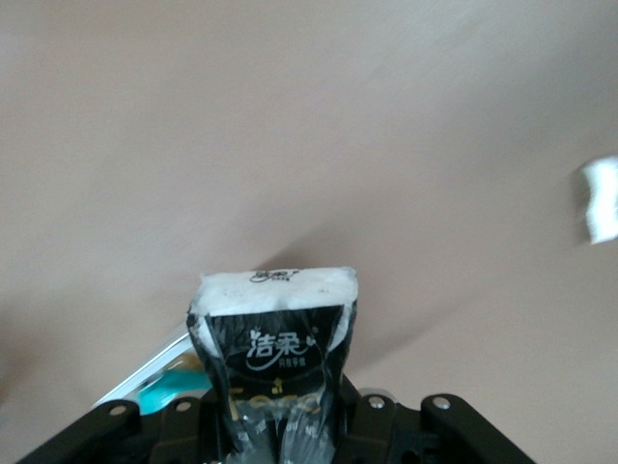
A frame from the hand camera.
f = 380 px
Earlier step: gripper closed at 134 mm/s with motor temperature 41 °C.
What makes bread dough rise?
Yeast
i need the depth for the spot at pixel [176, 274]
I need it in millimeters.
around 409 millimeters
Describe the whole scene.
A black and white tissue packet with Chinese lettering stands out at the black gripper near the bottom of the view. Behind it to the left is a clear item with a teal part, and a small whitish object is cut off at the right edge. The rest is a plain, slightly blurry beige surface with soft shadows.
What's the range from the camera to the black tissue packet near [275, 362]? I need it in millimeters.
around 112 millimeters
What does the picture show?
A black gripper is at a black and white tissue packet above a plain beige surface.
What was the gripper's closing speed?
134 mm/s
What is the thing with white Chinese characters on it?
A tissue packet
